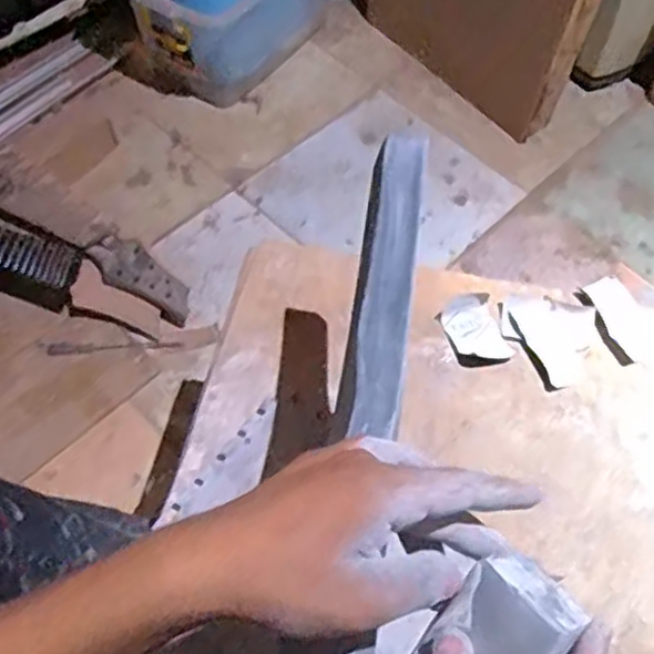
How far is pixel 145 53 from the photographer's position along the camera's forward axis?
1.43 m

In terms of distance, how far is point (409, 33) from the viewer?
1.58m

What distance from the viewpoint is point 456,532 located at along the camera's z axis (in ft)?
1.16

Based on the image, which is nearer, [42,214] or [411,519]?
[411,519]

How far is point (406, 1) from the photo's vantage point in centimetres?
154.0

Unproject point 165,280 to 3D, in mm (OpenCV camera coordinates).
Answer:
(-265, -77, 1225)

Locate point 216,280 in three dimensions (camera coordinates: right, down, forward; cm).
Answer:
(-19.1, -8.2, 129.4)

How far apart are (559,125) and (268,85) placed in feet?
1.97

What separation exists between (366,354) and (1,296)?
0.91 meters

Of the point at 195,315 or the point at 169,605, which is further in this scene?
the point at 195,315

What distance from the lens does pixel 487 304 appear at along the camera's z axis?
0.81 meters

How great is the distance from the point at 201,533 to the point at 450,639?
0.12 metres

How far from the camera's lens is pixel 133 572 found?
31.1 cm

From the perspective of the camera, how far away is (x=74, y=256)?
4.014 ft

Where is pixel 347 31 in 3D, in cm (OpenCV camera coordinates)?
(4.4, -63.4, 157.4)

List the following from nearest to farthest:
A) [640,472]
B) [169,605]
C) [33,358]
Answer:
1. [169,605]
2. [640,472]
3. [33,358]

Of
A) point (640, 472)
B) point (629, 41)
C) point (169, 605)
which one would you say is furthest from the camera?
point (629, 41)

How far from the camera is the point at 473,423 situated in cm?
74.1

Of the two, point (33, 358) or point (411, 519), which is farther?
point (33, 358)

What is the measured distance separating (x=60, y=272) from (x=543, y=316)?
0.79 metres

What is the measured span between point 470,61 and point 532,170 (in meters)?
0.25

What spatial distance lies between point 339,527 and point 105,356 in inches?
37.89

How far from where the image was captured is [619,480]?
71.1cm
